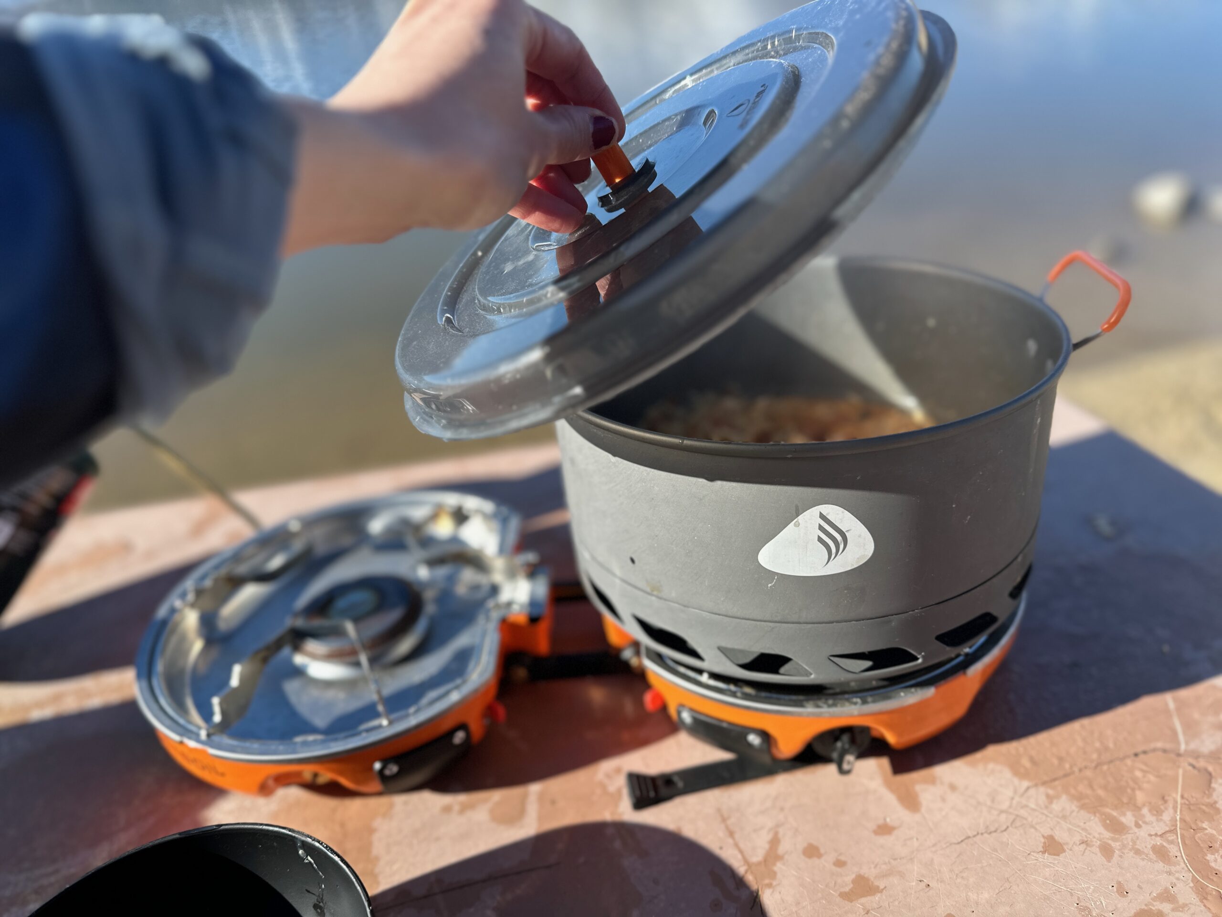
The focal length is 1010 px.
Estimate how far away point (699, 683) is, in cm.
49.4
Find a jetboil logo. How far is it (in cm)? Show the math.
Location: (819, 544)
Opposite edges: (759, 557), (869, 532)
Apparent size = sqrt((869 - 759)^2 + (557 - 532)^2) = 113 px
Physical size: about 4.7 cm
Depth = focal length * physical size / apparent size = 1010 * 4.7 / 113 = 42.0 cm
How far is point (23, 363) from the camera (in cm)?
26.6
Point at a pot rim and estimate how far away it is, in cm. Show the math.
Location: (858, 443)
Opposite edges: (568, 421), (1067, 329)
Apparent size = sqrt((1067 - 568)^2 + (421 - 329)^2) = 507 px
Physical size: about 20.2 cm
Depth = focal length * physical size / apparent size = 1010 * 20.2 / 507 = 40.2 cm
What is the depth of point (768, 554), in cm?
42.2
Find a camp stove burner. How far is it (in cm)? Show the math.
Location: (342, 645)
Opposite edges: (148, 715), (544, 572)
Apparent size = sqrt((544 - 148)^2 + (715 - 572)^2) = 421 px
Physical size: about 23.7 cm
Depth = focal length * physical size / apparent size = 1010 * 23.7 / 421 = 56.9 cm
